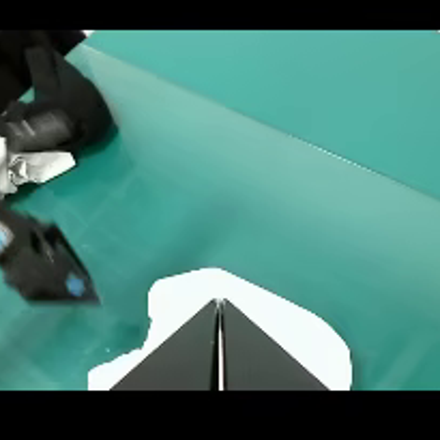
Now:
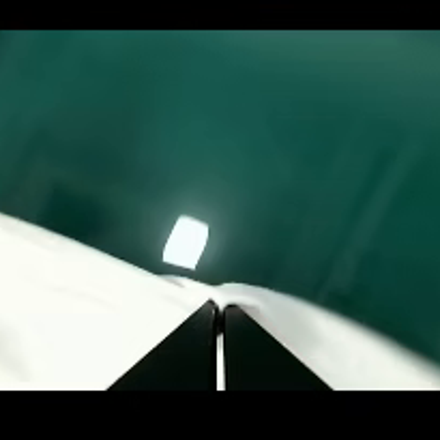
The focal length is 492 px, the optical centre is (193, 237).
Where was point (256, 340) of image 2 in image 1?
on the gripper
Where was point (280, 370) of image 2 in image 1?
on the gripper
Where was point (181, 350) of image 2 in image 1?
on the gripper
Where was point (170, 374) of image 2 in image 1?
on the gripper
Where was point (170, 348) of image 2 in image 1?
on the gripper
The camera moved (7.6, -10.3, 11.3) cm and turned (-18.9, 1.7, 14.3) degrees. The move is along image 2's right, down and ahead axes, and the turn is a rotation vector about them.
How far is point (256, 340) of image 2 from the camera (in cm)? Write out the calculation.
Match in image 1: it moves with the camera, so can't triangulate
Depth ≈ 13.0 cm
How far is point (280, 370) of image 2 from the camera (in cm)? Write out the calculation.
Match in image 1: it moves with the camera, so can't triangulate
Depth ≈ 11.2 cm
